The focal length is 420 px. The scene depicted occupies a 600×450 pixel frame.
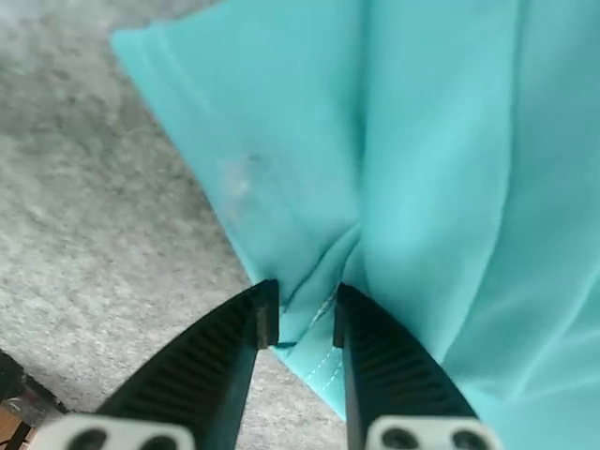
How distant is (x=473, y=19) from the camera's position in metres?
0.07

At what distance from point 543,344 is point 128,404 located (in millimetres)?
109

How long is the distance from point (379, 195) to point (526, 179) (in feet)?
0.11

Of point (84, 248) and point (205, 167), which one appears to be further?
point (84, 248)

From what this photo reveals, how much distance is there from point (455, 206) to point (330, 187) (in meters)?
0.03

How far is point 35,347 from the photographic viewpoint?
17.6 centimetres

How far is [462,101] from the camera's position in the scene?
85 millimetres

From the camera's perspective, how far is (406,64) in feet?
0.26

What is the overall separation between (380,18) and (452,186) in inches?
1.63

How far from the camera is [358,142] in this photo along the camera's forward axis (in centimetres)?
9.6

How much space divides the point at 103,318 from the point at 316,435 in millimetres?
107

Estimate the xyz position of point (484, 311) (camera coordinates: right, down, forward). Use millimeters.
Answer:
(49, 24, 119)

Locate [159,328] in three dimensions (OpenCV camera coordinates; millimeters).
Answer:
(-53, 37, 152)

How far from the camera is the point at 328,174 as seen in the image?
0.331ft

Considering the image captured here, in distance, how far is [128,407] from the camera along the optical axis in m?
0.08

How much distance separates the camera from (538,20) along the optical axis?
0.07 metres

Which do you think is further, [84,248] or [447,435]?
[84,248]

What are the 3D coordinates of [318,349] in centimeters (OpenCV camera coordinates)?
(0.3, 4.2, 14.4)

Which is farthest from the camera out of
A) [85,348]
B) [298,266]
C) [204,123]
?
[85,348]

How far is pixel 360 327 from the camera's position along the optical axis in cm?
10.6

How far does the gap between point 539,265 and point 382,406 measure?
0.187 feet

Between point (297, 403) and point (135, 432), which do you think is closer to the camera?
point (135, 432)

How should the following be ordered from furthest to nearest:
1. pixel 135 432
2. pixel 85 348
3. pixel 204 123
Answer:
1. pixel 85 348
2. pixel 204 123
3. pixel 135 432
